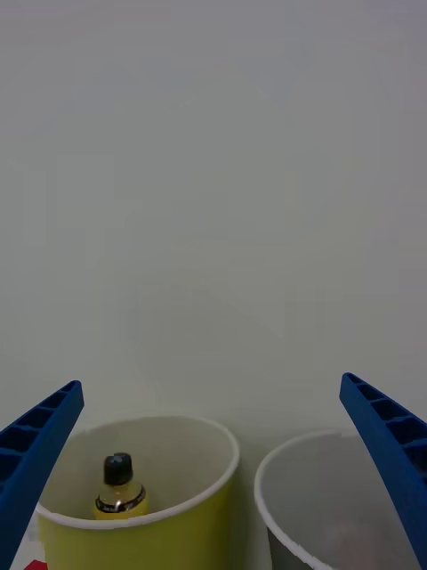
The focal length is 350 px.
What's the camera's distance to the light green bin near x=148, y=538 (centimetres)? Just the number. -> 26.3
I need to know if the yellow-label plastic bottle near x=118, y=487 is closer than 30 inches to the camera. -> yes
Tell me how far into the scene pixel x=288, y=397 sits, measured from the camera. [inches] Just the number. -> 15.3
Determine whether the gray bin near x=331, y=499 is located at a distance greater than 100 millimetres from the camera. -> yes
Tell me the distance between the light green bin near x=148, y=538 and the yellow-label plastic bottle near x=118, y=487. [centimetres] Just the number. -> 8.5
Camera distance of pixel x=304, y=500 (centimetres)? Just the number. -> 33.3
